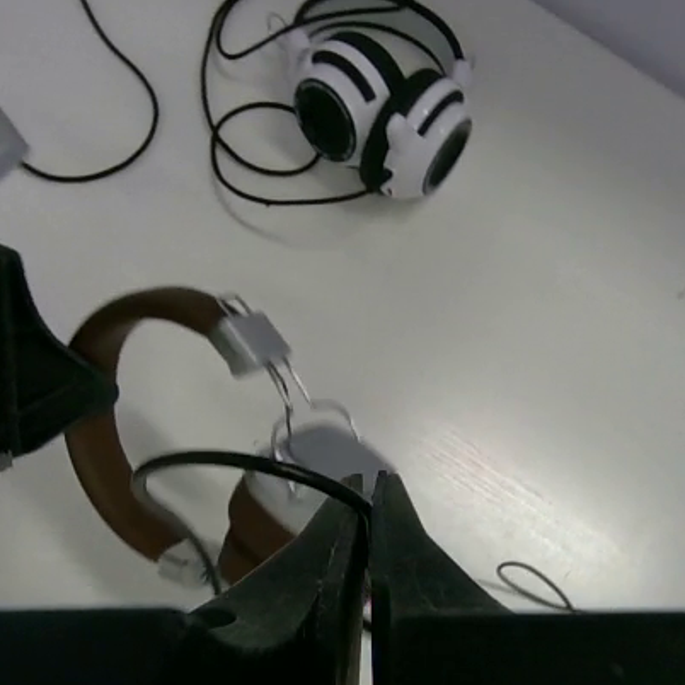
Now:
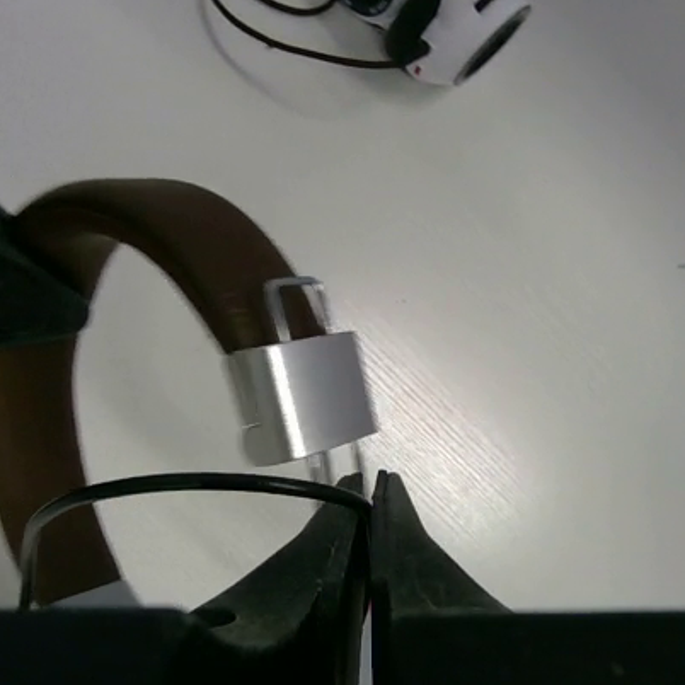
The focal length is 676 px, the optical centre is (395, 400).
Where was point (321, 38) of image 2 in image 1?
[312, 188]
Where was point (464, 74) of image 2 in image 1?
[429, 184]
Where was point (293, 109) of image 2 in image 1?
[299, 247]
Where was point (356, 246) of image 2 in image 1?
[369, 342]
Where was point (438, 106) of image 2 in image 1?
[420, 214]
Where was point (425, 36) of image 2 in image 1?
[386, 164]
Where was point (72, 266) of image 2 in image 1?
moved
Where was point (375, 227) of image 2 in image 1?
[383, 323]
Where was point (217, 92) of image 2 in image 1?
[237, 249]
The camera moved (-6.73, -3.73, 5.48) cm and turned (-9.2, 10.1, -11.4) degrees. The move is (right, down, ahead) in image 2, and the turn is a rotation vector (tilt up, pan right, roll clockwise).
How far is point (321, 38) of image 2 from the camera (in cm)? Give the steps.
Same point in image 1: (312, 188)
Lens distortion: small
Corrected for the turn = (312, 188) rotated by (9.2, -10.1, 11.4) degrees = (238, 25)
Disparity in x = 238 − 321 = -83 px
Pixels from centre = 238 − 395 = -157 px
Depth = (focal length × move right − pixels from centre × move ahead) / disparity = (676 × (-6.73) − (-157) × 5.48) / (-83) = (-4549.48 − (-860.36)) / (-83) = -3689.12 / (-83) = 44.4 cm
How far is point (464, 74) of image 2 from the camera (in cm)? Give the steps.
Same point in image 1: (429, 184)
Lens distortion: small
Corrected for the turn = (429, 184) rotated by (9.2, -10.1, 11.4) degrees = (365, 57)
Disparity in x = 365 − 464 = -99 px
Pixels from centre = 365 − 395 = -30 px
Depth = (focal length × move right − pixels from centre × move ahead) / disparity = (676 × (-6.73) − (-30) × 5.48) / (-99) = (-4549.48 − (-164.4)) / (-99) = -4385.08 / (-99) = 44.3 cm
